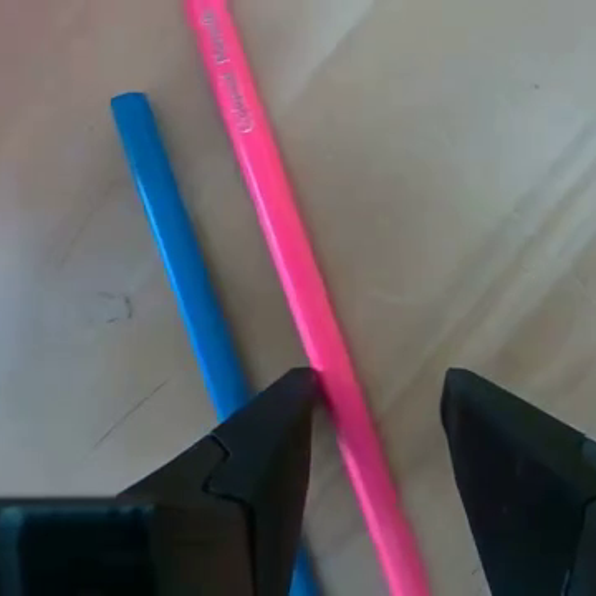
> Which edge of the image, left or right, is the blue pen located at x=179, y=264 closer to than the gripper is?
left
> For a person facing the camera, which one is on their left, the blue pen located at x=179, y=264 or the pink pen located at x=287, y=272?
the pink pen
